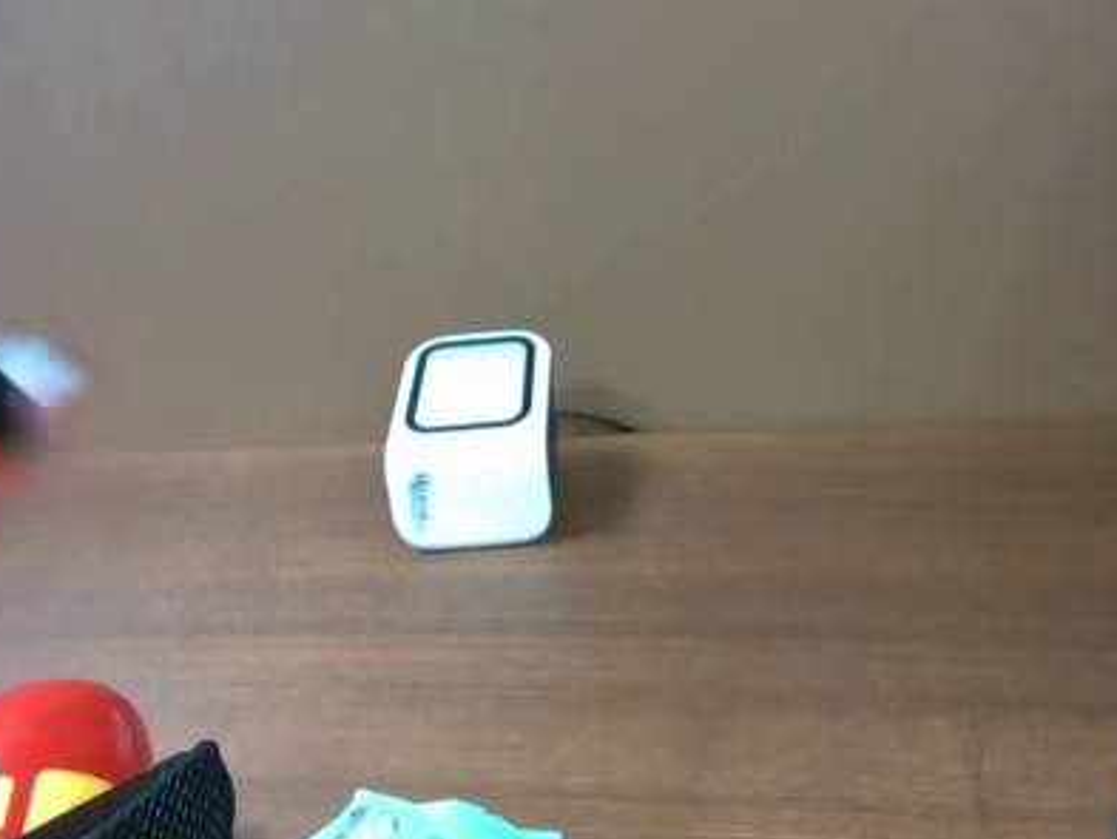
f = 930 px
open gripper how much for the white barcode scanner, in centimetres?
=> 9cm
